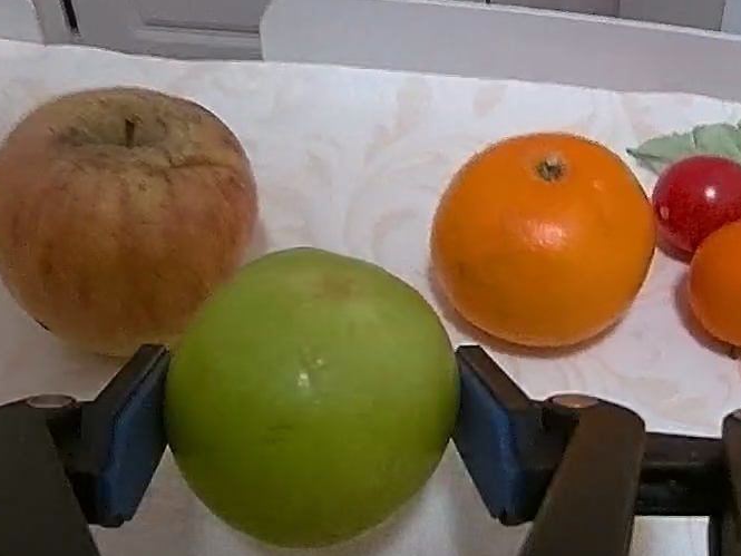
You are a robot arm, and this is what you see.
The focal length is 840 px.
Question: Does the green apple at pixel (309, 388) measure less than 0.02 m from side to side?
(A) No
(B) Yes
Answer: A

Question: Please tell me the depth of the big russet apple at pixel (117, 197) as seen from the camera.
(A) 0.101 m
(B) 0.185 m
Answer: B

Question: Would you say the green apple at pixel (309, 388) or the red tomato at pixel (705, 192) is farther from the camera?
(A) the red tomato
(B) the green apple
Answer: A

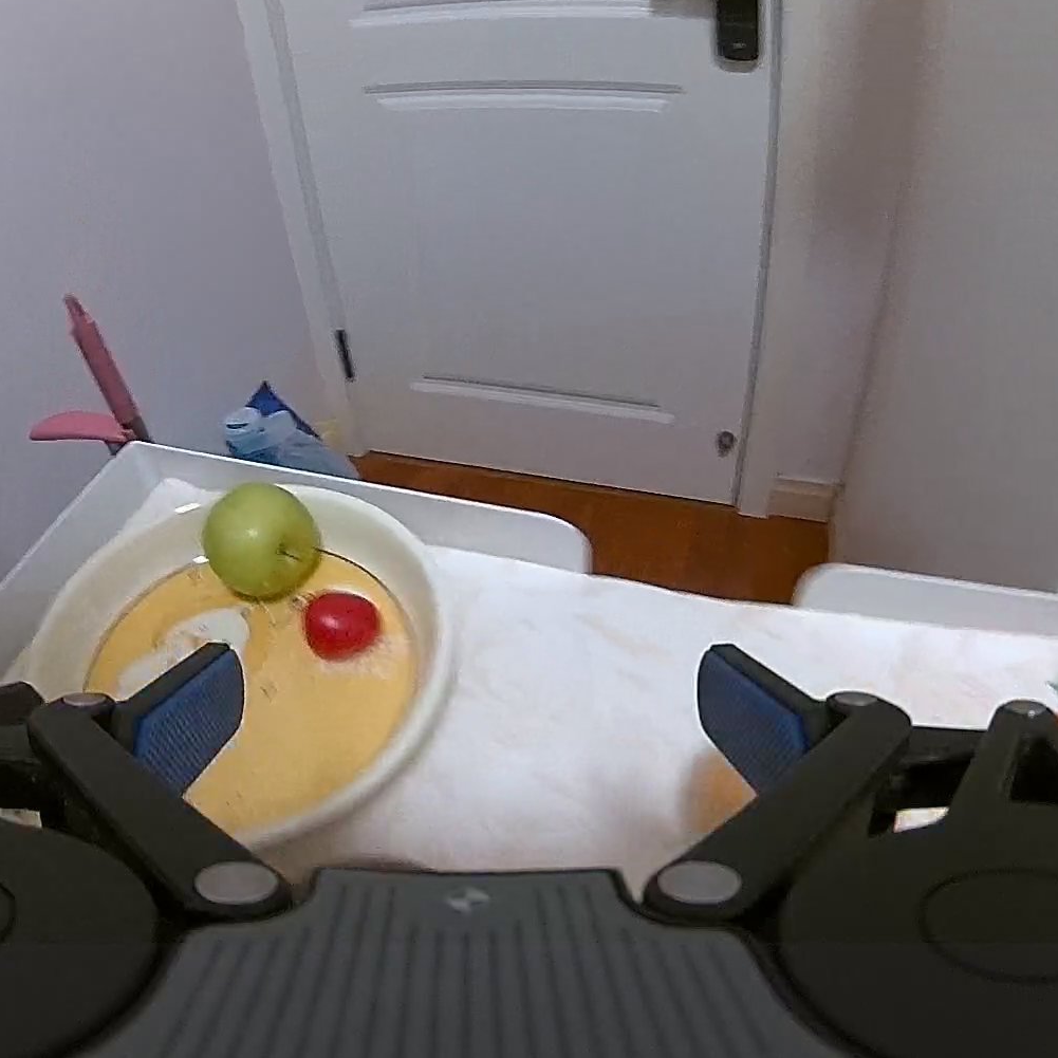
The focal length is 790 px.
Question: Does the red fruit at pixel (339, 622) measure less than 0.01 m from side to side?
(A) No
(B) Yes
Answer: A

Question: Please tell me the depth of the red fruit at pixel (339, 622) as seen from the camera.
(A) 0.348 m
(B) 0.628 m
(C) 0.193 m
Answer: A

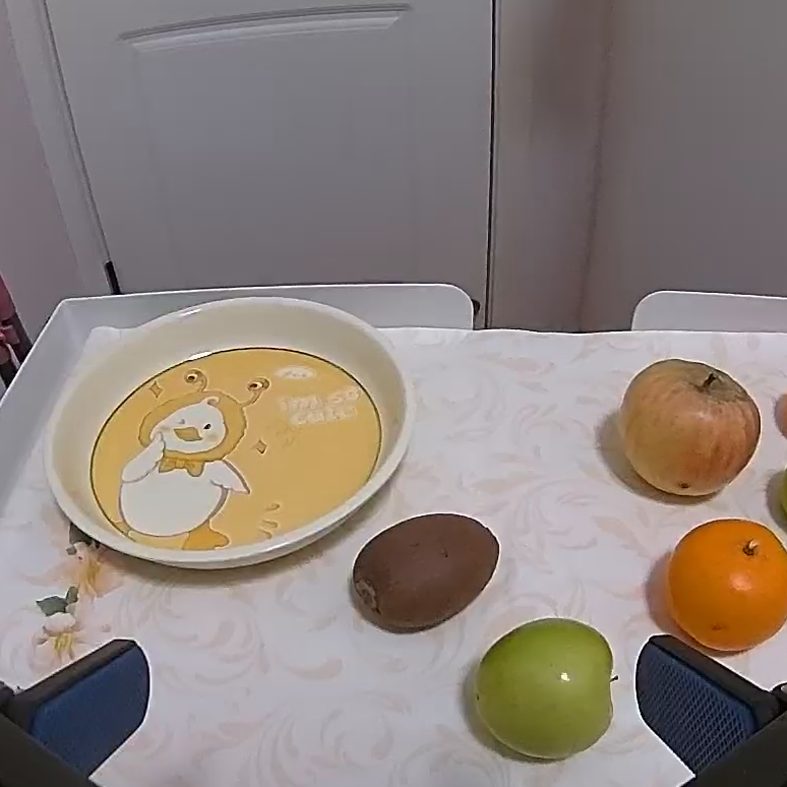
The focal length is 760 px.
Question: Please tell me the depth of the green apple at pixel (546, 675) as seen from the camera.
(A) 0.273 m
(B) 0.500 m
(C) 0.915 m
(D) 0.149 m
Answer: A

